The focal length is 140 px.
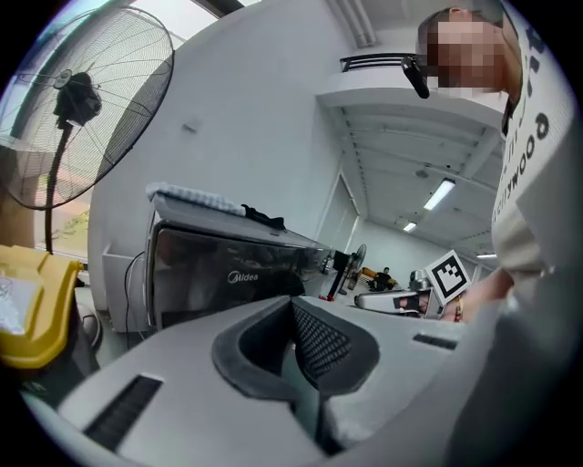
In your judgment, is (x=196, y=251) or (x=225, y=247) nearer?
(x=196, y=251)

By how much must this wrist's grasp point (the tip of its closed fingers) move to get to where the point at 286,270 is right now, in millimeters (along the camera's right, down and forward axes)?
(-15, 21, 136)

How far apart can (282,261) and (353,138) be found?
8.375 ft

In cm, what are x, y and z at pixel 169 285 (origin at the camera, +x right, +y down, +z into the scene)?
(-11.9, 5.6, 10.5)

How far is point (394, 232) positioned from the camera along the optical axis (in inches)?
185.80

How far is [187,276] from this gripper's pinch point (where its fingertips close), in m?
0.114

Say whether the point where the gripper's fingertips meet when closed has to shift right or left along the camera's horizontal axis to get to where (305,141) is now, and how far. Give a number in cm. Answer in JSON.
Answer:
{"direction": "right", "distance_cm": 15.4}

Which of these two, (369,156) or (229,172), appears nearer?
(229,172)

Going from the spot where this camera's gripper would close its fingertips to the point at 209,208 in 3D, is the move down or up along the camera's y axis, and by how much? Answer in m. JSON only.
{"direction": "up", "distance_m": 0.114}

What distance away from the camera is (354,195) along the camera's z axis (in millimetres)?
3613

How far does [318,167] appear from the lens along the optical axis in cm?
167.3

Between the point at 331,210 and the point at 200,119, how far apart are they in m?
2.671

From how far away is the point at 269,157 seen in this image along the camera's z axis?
1058 millimetres

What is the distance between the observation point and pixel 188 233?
0.377 feet

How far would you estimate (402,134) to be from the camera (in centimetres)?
135.5

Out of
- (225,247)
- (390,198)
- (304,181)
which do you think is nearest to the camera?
(225,247)

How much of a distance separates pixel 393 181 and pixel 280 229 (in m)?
3.220

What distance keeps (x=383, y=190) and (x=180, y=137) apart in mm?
3966

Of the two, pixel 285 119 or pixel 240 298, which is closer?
pixel 240 298

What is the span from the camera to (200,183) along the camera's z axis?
0.734 m

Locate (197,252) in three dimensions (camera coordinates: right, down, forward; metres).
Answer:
(-0.094, 0.022, 0.122)

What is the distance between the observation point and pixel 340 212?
11.028 ft

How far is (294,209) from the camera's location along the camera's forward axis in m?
1.568

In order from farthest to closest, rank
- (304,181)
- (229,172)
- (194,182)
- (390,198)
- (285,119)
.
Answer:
(390,198)
(304,181)
(285,119)
(229,172)
(194,182)

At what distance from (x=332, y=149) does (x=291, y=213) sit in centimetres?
119.2

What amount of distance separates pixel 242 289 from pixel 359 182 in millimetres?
3729

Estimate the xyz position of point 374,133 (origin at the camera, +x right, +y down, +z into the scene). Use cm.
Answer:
(125.6, -143.6, 161.8)
